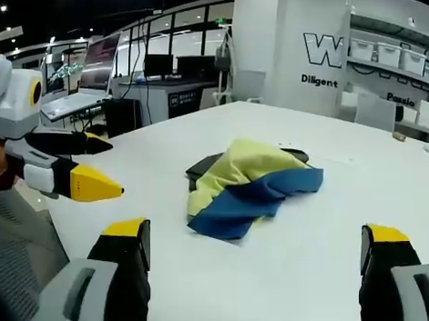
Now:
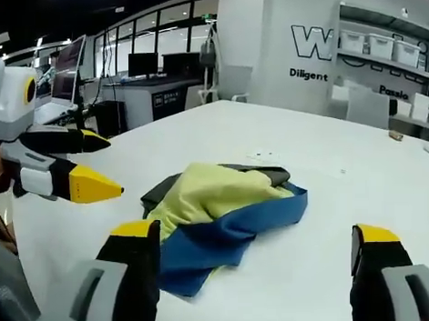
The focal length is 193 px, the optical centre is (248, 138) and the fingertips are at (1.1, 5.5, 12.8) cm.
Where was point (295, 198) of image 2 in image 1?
[314, 171]
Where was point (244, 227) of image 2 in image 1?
[278, 188]
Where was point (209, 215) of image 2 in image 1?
[249, 178]
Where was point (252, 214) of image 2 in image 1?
[284, 177]
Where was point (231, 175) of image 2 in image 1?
[268, 148]
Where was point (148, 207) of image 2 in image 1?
[194, 178]
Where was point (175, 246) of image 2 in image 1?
[224, 201]
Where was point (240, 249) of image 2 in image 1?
[274, 205]
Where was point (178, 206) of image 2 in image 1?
[227, 171]
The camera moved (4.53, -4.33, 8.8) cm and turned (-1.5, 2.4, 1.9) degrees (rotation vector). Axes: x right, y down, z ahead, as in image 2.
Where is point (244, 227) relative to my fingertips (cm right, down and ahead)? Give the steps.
In image 1: (278, 188)
Lens distortion: too large to triangulate
Depth ≈ 23.4 cm
Right of the camera ≈ -0.5 cm
Down from the camera ≈ 11.8 cm
Offset = (right, down, depth) - fingertips = (-0.5, 11.8, 23.4) - (1.1, 5.5, 12.8) = (-1.6, 6.3, 10.6) cm
Between the fingers? no
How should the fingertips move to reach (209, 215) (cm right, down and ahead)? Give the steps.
In image 1: (249, 178)
Lens distortion: too large to triangulate
Depth ≈ 25.4 cm
Right of the camera ≈ -5.4 cm
Down from the camera ≈ 10.9 cm
Offset = (right, down, depth) - fingertips = (-5.4, 10.9, 25.4) - (1.1, 5.5, 12.8) = (-6.5, 5.4, 12.6) cm
Between the fingers? no
